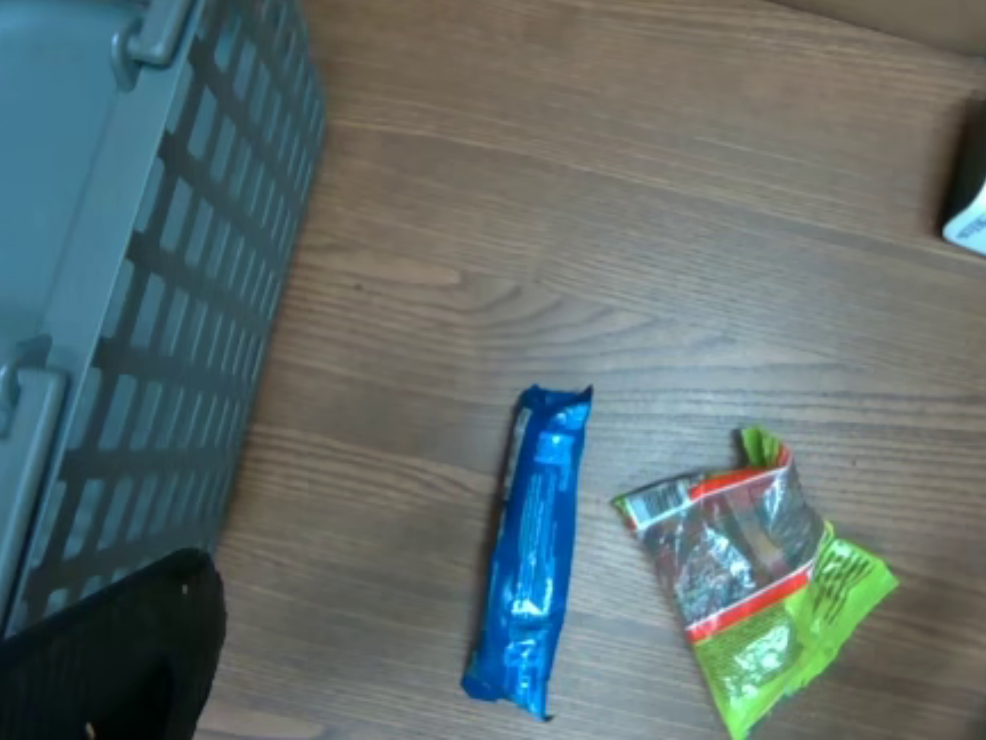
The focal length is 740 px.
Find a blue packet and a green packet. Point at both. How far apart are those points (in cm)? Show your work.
Blue packet: at (512, 663), depth ≈ 41.5 cm
Green packet: at (774, 588), depth ≈ 43.4 cm
Offset in the image plane ≈ 15.6 cm
Depth offset = 43.4 − 41.5 = 1.9 cm
Straight-line distance = √(offset in the image plane² + depth offset²) = √(15.6² + 1.9²) = 15.7 cm
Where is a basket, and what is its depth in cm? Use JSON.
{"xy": [19, 87], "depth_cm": 45.4}
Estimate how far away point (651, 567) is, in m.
0.470
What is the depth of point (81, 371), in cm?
20.1
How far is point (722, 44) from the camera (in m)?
0.541
